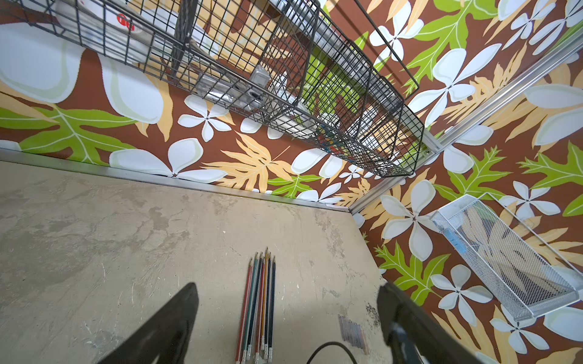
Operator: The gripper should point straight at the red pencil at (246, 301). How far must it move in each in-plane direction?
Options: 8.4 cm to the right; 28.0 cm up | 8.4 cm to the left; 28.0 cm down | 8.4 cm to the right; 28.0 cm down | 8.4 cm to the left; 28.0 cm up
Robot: 8.4 cm to the left; 28.0 cm down
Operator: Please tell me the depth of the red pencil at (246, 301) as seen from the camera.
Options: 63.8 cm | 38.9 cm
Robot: 38.9 cm
